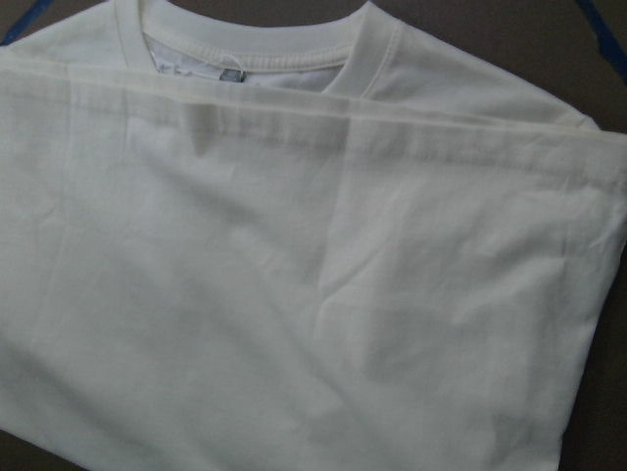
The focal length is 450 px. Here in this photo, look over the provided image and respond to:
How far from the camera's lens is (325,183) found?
9.31 inches
